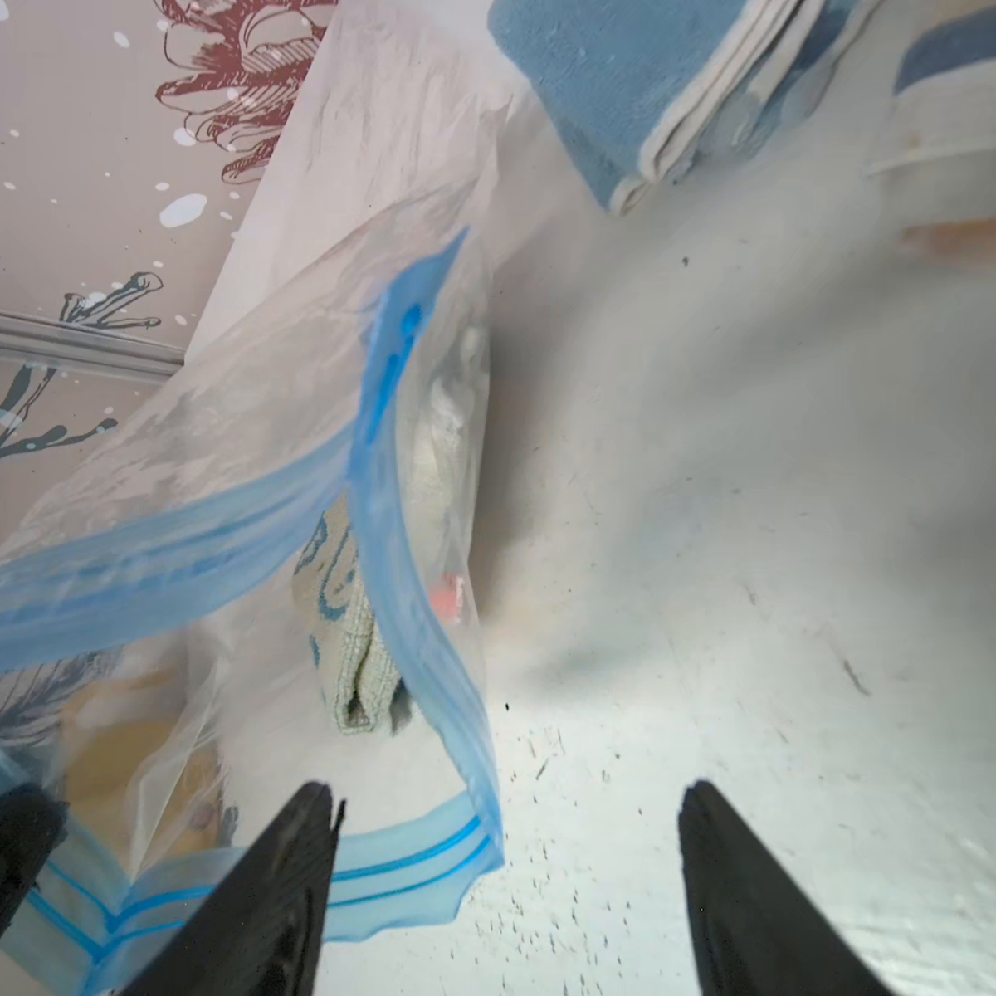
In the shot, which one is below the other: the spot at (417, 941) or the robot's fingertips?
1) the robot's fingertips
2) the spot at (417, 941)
2)
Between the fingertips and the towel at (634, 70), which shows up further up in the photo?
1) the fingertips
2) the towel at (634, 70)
2)
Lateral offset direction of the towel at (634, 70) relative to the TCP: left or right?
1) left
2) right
2)
